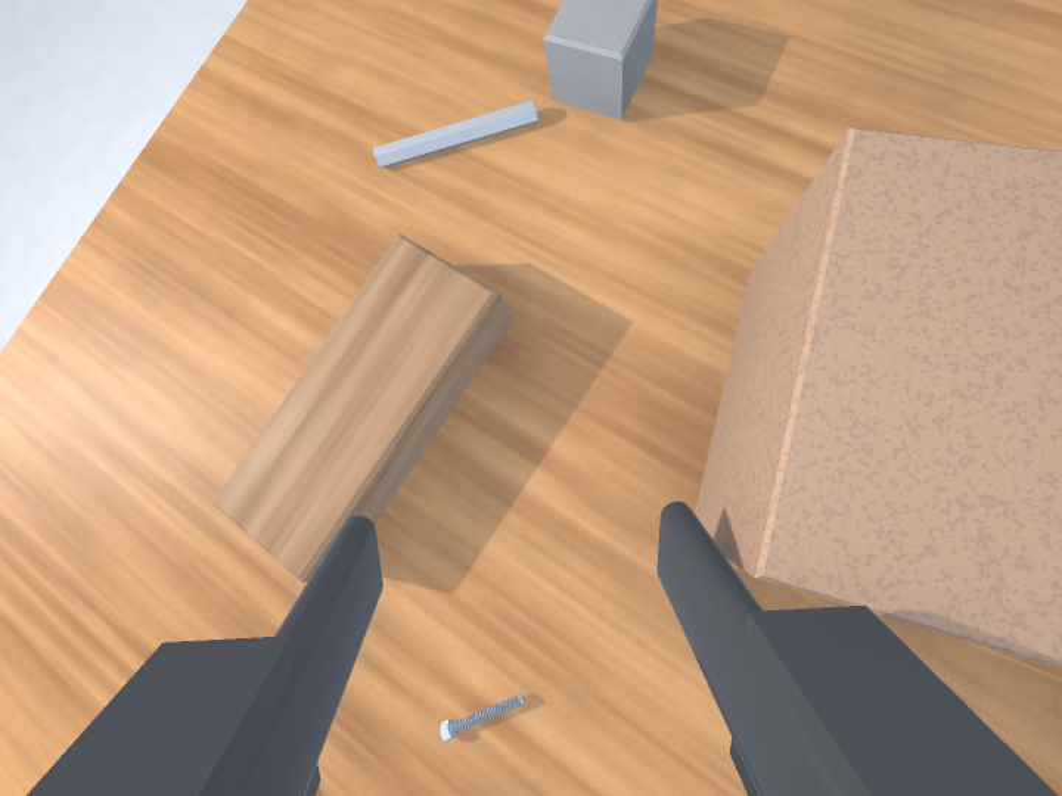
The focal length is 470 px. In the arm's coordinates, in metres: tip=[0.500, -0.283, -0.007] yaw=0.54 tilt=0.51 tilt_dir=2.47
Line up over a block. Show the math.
Block: at (365, 406)
Where the gripper would land: (546, 529)
Error right in the image ≈ -0.047 m
Error up in the image ≈ 0.038 m
Image right, in the arm's axes = (cos(yaw), sin(yaw)) = (cos(0.54), sin(0.54)) = (0.858, 0.514)
Image up, in the arm's axes = (-sin(yaw), cos(yaw)) = (-0.514, 0.858)
Move = error right · image right + error up · image up = -0.047 · (0.858, 0.514) + 0.038 · (-0.514, 0.858) = (-0.060, 0.008) m
New position = tip + move = (0.500, -0.283) + (-0.060, 0.008) = (0.440, -0.275) m
Distance to move = √((-0.060)² + 0.008²) = 0.061 m
Lined up to begin with (within 0.02 m)? 0.061 ≥ 0.02, so no
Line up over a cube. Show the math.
Cube: at (599, 52)
Where the gripper would land: (546, 529)
Error right in the image ≈ 0.027 m
Error up in the image ≈ 0.140 m
Image right, in the arm's axes = (cos(yaw), sin(yaw)) = (cos(0.54), sin(0.54)) = (0.858, 0.514)
Image up, in the arm's axes = (-sin(yaw), cos(yaw)) = (-0.514, 0.858)
Move = error right · image right + error up · image up = 0.027 · (0.858, 0.514) + 0.140 · (-0.514, 0.858) = (-0.049, 0.134) m
New position = tip + move = (0.500, -0.283) + (-0.049, 0.134) = (0.451, -0.149) m
Distance to move = √((-0.049)² + 0.134²) = 0.143 m
Lined up to begin with (within 0.02 m)? 0.143 ≥ 0.02, so no
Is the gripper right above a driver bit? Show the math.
Driver bit: at (456, 134)
Where the gripper would land: (546, 529)
Error right in the image ≈ -0.024 m
Error up in the image ≈ 0.137 m
Image right, in the arm's axes = (cos(yaw), sin(yaw)) = (cos(0.54), sin(0.54)) = (0.858, 0.514)
Image up, in the arm's axes = (-sin(yaw), cos(yaw)) = (-0.514, 0.858)
Move = error right · image right + error up · image up = -0.024 · (0.858, 0.514) + 0.137 · (-0.514, 0.858) = (-0.091, 0.105) m
New position = tip + move = (0.500, -0.283) + (-0.091, 0.105) = (0.409, -0.178) m
Distance to move = √((-0.091)² + 0.105²) = 0.139 m
Lined up (within 0.02 m)? 0.139 ≥ 0.02, so no
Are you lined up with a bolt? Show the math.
Bolt: at (478, 717)
Where the gripper would land: (546, 529)
Error right in the image ≈ -0.022 m
Error up in the image ≈ -0.052 m
Image right, in the arm's axes = (cos(yaw), sin(yaw)) = (cos(0.54), sin(0.54)) = (0.858, 0.514)
Image up, in the arm's axes = (-sin(yaw), cos(yaw)) = (-0.514, 0.858)
Move = error right · image right + error up · image up = -0.022 · (0.858, 0.514) + (-0.052) · (-0.514, 0.858) = (0.008, -0.056) m
New position = tip + move = (0.500, -0.283) + (0.008, -0.056) = (0.508, -0.339) m
Distance to move = √(0.008² + (-0.056)²) = 0.057 m
Lined up (within 0.02 m)? 0.057 ≥ 0.02, so no
